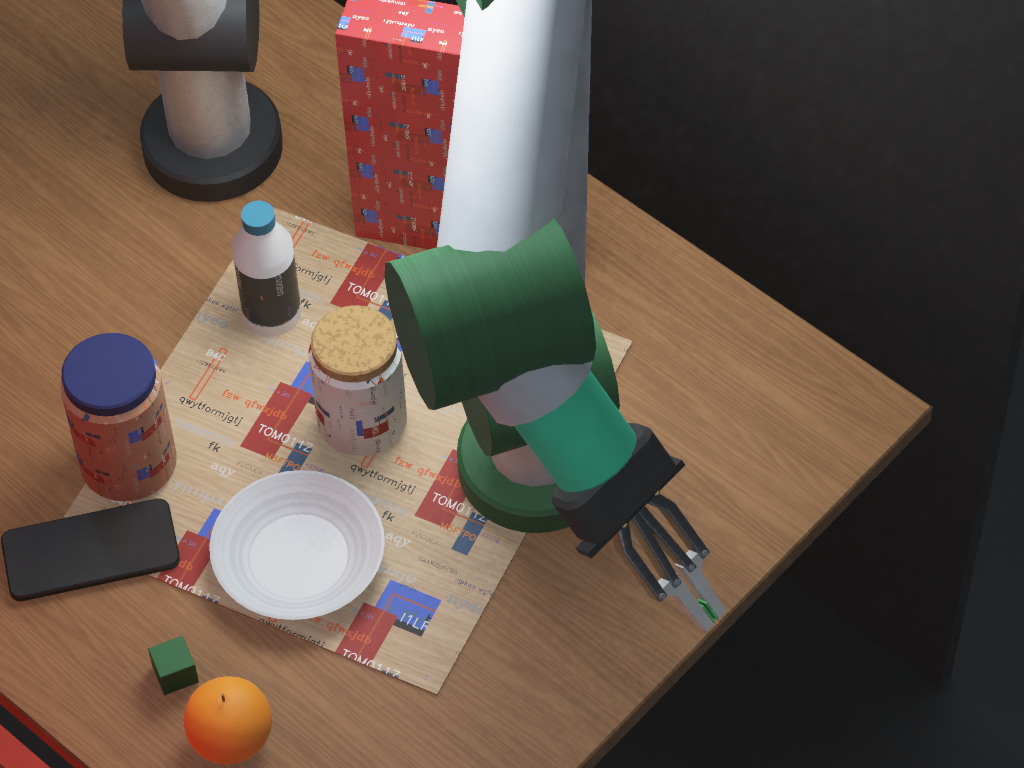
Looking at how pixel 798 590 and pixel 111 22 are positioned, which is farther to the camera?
pixel 798 590

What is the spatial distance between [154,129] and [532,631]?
65.4 centimetres

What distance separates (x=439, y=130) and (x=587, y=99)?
46.8 cm

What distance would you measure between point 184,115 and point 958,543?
36.09 inches

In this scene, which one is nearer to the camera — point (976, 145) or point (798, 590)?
point (976, 145)

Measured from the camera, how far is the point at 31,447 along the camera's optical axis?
2718mm

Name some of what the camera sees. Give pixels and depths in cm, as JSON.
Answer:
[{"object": "block", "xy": [173, 665], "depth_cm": 254.9}, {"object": "jar", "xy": [357, 380], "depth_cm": 260.3}]

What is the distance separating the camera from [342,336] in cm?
261.8

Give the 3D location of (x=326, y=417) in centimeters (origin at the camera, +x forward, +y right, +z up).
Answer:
(266.5, -16.6, -3.0)

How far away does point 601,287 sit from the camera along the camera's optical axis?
280.9 centimetres

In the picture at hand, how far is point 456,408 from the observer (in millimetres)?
2731

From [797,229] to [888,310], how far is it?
119mm

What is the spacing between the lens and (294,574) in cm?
262.8

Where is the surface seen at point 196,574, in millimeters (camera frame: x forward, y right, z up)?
(2635, -279, -169)

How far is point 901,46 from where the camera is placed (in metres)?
2.590

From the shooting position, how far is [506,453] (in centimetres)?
261.3

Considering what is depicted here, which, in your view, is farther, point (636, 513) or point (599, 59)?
point (599, 59)

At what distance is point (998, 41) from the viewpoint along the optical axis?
2.491 metres
